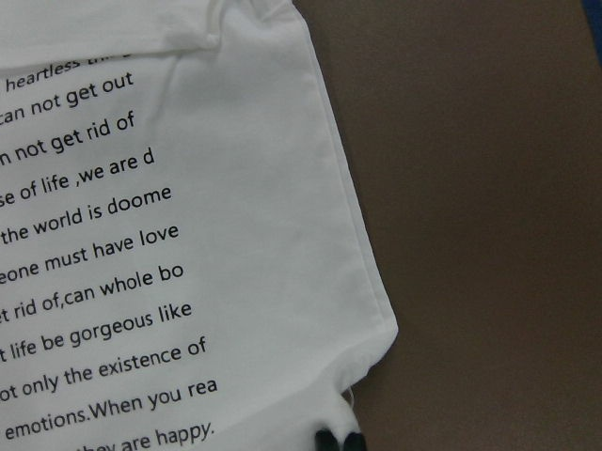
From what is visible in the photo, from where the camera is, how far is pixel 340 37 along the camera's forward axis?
0.24 meters

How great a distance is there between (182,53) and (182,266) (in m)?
0.12

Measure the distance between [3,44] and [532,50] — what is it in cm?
30.5

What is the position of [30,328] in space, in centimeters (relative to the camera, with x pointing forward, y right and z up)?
(25.4, -15.9, -6.1)

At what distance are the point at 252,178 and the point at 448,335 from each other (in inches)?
5.37

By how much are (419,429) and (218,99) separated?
21.3 cm

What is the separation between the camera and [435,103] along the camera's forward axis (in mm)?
237

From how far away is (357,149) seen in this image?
240 millimetres

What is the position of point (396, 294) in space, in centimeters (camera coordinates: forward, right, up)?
(23.6, 5.1, -3.8)

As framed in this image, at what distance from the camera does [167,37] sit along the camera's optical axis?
251 mm

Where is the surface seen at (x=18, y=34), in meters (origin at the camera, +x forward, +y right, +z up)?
(0.259, -0.170, 0.114)

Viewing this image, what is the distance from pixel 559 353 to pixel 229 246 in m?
0.18

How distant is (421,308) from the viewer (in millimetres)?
235

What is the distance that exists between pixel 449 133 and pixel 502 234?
0.06m

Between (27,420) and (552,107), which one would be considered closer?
(552,107)

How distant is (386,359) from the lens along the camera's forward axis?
23.5cm

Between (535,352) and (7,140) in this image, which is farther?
(7,140)

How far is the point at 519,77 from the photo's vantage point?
23.4cm

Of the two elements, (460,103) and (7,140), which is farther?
(7,140)

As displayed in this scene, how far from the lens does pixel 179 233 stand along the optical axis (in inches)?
9.72

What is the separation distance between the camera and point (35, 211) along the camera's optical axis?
255mm
